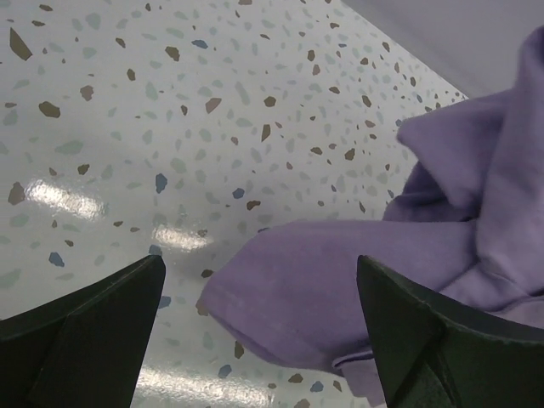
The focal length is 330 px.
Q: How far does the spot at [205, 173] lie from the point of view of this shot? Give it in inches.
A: Roughly 14.9 in.
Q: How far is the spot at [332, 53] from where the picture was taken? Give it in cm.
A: Roughly 50.5 cm.
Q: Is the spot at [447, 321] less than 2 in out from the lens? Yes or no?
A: No.
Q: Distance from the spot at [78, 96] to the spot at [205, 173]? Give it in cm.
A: Roughly 14.8 cm.
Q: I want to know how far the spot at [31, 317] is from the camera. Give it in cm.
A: Roughly 8.1 cm.
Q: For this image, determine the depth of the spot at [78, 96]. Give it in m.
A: Roughly 0.331 m.
